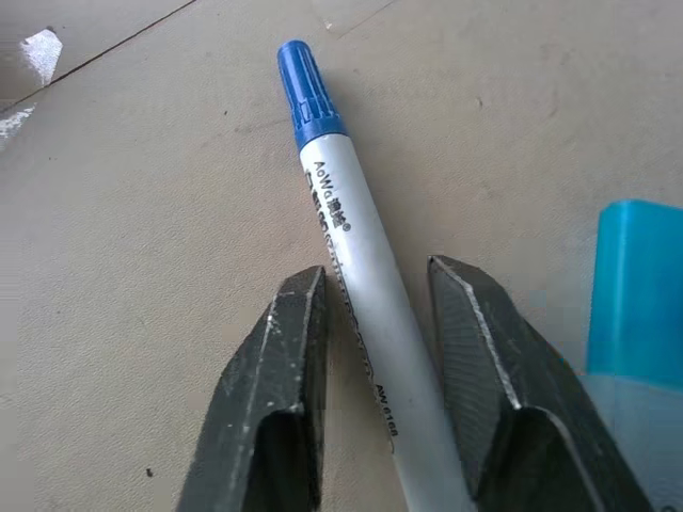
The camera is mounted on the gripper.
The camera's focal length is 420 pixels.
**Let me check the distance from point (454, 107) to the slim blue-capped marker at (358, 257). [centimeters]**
About 5.3 cm.

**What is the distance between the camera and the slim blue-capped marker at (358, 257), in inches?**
About 4.3 in.

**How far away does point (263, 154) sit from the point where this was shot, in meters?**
About 0.114 m.

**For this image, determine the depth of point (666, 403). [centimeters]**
About 8.2 cm.

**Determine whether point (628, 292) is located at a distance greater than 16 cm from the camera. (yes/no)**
No.

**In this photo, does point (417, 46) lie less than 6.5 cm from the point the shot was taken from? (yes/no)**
No.

